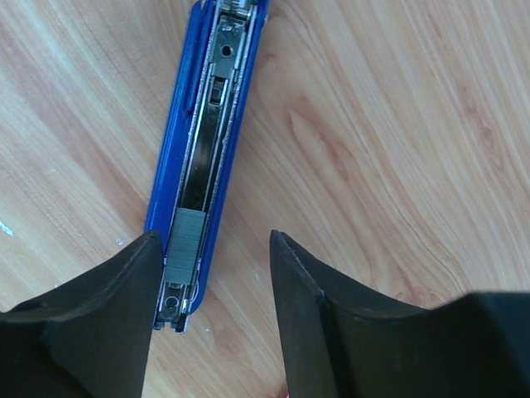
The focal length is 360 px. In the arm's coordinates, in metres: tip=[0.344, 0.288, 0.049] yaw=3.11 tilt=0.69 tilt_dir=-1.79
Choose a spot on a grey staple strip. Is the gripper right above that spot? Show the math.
Grey staple strip: pixel (187, 224)
Going straight down, the gripper lands at: (201, 237)
Offset right in the picture ≈ -0.005 m
Offset up in the picture ≈ 0.006 m
Picture right, in the arm's axes = (cos(yaw), sin(yaw)) = (cos(3.11), sin(3.11)) = (-1.000, 0.032)
Picture up, in the arm's axes = (-sin(yaw), cos(yaw)) = (-0.032, -1.000)
Move = offset right · picture right + offset up · picture up = -0.005 · (-1.000, 0.032) + 0.006 · (-0.032, -1.000) = (0.005, -0.006) m
Target = tip + move = (0.344, 0.288) + (0.005, -0.006) = (0.349, 0.282) m
Distance to move = √(0.005² + (-0.006)²) = 0.008 m
Lined up (within 0.02 m)? 0.008 < 0.02, so yes
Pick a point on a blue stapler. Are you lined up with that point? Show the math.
Blue stapler: pixel (226, 21)
Going straight down, the gripper lands at: (201, 237)
Offset right in the picture ≈ 0.011 m
Offset up in the picture ≈ 0.086 m
Picture right, in the arm's axes = (cos(yaw), sin(yaw)) = (cos(3.11), sin(3.11)) = (-1.000, 0.032)
Picture up, in the arm's axes = (-sin(yaw), cos(yaw)) = (-0.032, -1.000)
Move = offset right · picture right + offset up · picture up = 0.011 · (-1.000, 0.032) + 0.086 · (-0.032, -1.000) = (-0.014, -0.086) m
Target = tip + move = (0.344, 0.288) + (-0.014, -0.086) = (0.330, 0.202) m
Distance to move = √((-0.014)² + (-0.086)²) = 0.087 m
Lined up (within 0.02 m)? 0.087 ≥ 0.02, so no
